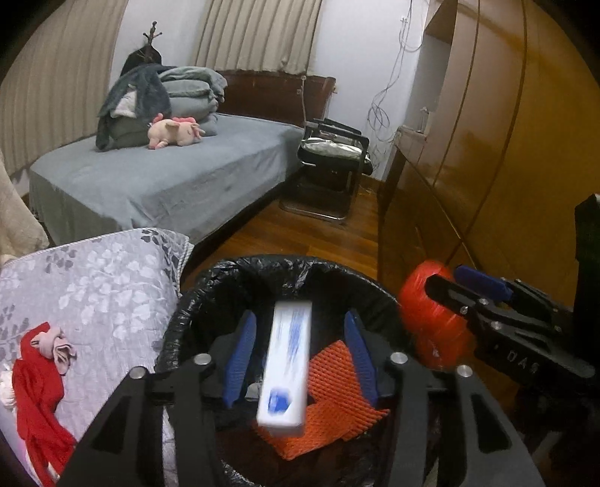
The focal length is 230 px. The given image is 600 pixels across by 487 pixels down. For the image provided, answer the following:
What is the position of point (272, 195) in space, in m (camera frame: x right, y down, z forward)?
(-0.190, -0.422, 1.567)

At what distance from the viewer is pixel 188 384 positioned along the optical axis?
59 mm

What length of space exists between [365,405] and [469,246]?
1.288ft

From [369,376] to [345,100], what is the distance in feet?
7.844

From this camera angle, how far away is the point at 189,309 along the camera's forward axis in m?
0.225

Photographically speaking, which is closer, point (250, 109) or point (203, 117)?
point (203, 117)

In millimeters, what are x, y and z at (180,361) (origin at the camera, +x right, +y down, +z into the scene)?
(-111, 99, 177)

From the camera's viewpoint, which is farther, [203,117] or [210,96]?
[203,117]

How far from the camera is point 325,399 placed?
28.1 cm

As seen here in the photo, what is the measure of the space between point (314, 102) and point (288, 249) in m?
1.585

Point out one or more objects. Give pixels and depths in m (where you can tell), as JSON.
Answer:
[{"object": "red bag", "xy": [428, 318]}, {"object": "grey floral quilt", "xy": [94, 281]}, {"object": "folding chair", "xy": [334, 157], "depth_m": 1.303}, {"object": "tall brown wardrobe", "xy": [506, 150]}, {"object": "black bag", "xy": [263, 264], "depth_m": 0.308}, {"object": "red cloth", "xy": [34, 386]}]

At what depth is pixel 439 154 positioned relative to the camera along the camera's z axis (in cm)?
70.7

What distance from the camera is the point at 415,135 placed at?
112.7 centimetres

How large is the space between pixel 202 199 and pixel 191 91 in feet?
2.573

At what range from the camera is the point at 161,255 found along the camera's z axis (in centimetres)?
33.8

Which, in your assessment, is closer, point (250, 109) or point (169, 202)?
point (169, 202)

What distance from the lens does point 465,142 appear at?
487 mm

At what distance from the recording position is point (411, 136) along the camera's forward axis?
123.0 centimetres
